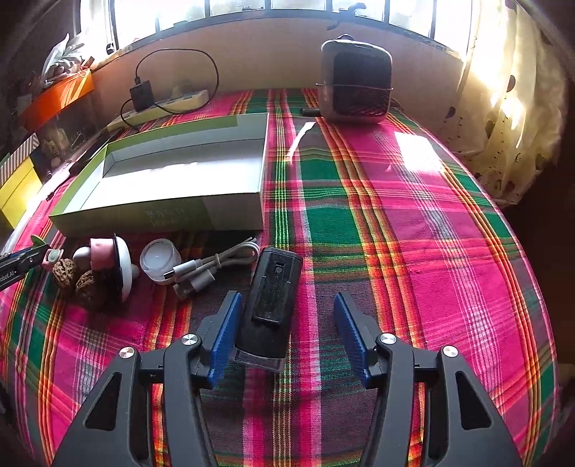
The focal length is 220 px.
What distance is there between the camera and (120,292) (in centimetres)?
11.0

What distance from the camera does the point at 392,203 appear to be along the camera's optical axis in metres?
0.180

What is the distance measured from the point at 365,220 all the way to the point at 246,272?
0.099m

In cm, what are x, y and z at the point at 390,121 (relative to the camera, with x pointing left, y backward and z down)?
(-18.9, -32.6, -21.7)

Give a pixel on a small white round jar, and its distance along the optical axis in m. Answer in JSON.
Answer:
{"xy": [160, 259], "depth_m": 0.124}

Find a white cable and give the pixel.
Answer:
(212, 268)

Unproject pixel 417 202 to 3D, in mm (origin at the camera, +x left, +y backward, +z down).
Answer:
(-125, -183, -37)

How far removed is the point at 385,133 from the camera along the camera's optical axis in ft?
0.930

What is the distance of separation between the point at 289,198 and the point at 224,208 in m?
0.062

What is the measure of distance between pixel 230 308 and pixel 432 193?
0.221 meters

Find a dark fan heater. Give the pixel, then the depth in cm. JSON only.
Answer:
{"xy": [356, 83], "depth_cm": 23.7}

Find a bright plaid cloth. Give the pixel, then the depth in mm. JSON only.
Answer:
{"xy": [413, 223], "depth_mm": 166}

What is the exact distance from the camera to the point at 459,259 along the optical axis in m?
0.142

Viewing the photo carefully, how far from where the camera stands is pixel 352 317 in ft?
0.295

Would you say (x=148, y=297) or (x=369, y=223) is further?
(x=369, y=223)

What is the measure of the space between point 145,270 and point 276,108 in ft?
1.123

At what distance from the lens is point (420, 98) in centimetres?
42.9

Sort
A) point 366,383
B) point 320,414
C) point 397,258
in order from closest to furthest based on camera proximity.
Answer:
point 366,383 < point 320,414 < point 397,258

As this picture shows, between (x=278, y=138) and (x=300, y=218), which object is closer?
(x=300, y=218)

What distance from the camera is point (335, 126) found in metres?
0.284

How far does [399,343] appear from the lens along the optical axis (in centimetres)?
6.9
